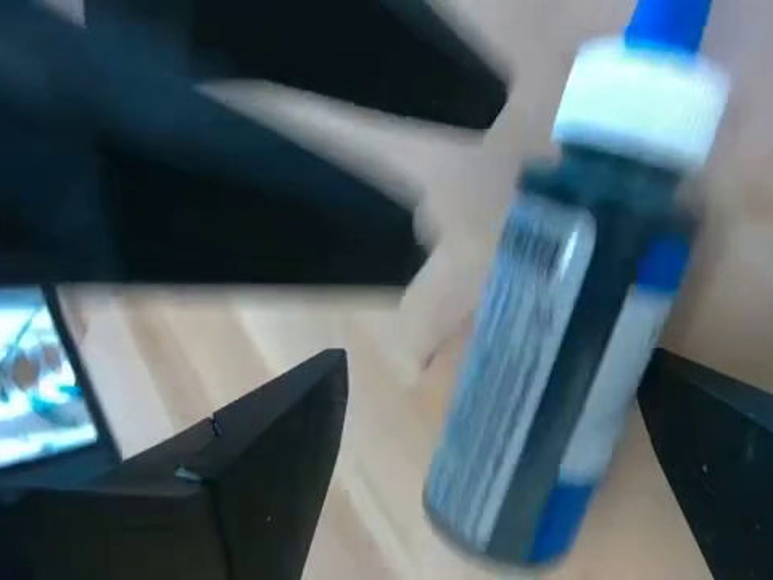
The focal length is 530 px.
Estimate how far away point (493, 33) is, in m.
0.132
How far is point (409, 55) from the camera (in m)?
0.082
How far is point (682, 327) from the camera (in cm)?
10.8
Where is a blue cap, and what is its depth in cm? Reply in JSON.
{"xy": [667, 24], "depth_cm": 9.0}
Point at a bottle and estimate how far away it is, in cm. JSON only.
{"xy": [603, 224], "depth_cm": 8.5}
